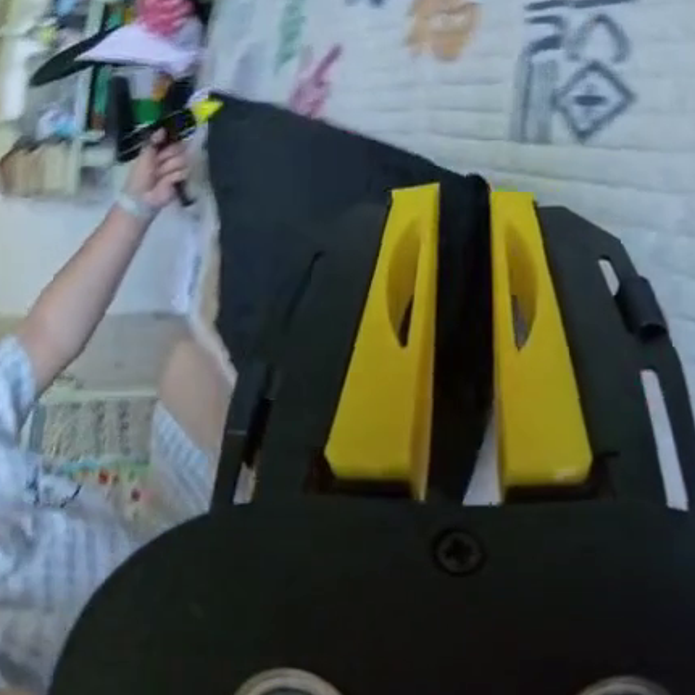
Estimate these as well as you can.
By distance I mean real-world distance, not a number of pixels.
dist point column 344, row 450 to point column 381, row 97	27 cm
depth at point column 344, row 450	7 cm
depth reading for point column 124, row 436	228 cm
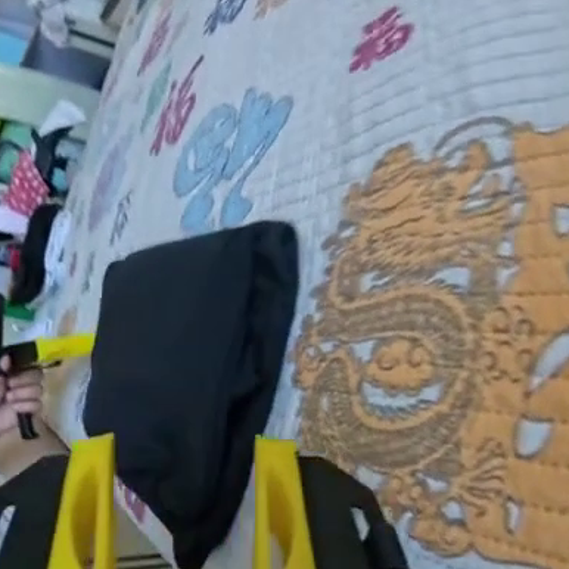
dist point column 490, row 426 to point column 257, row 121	28 cm
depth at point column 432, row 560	13 cm
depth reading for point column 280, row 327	23 cm
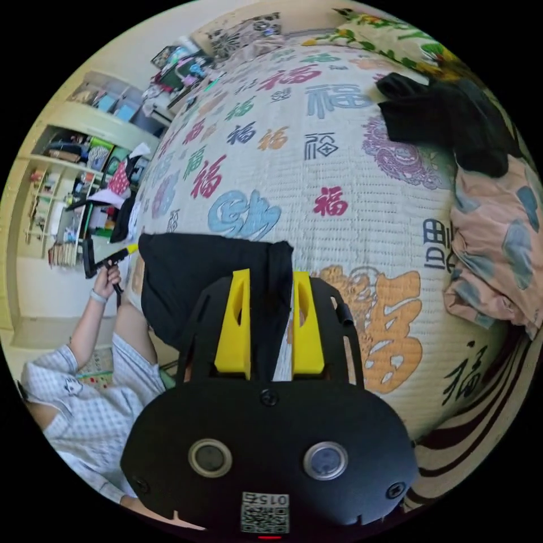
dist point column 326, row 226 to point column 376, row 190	10 cm
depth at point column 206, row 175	34 cm
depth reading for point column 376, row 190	18 cm
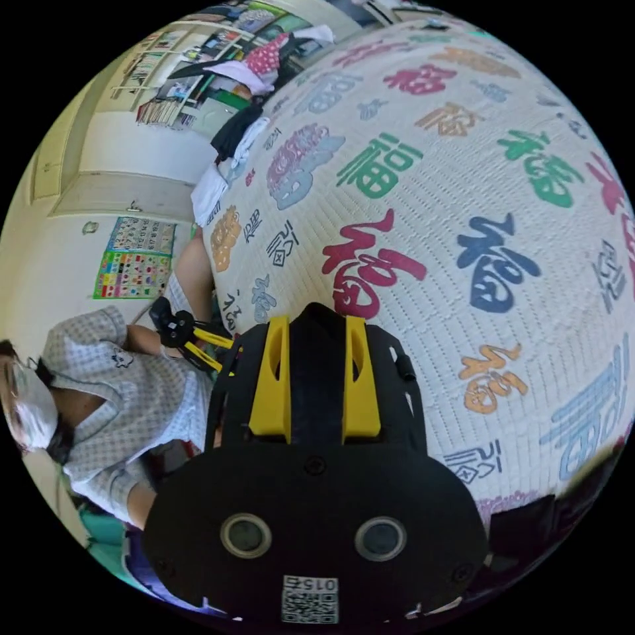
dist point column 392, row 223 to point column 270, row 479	23 cm
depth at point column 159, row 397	40 cm
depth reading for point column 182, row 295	56 cm
